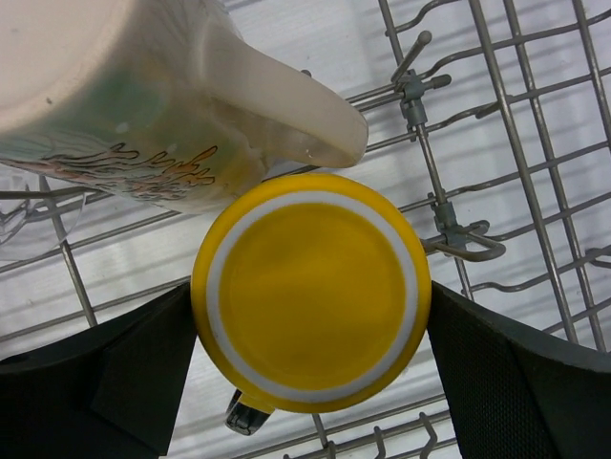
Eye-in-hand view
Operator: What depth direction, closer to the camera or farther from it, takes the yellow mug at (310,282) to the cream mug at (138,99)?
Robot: closer
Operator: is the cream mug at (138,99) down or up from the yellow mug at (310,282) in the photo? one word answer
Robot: up
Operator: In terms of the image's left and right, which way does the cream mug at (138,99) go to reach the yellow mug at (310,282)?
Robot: right
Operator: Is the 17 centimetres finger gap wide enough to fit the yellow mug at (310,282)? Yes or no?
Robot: yes
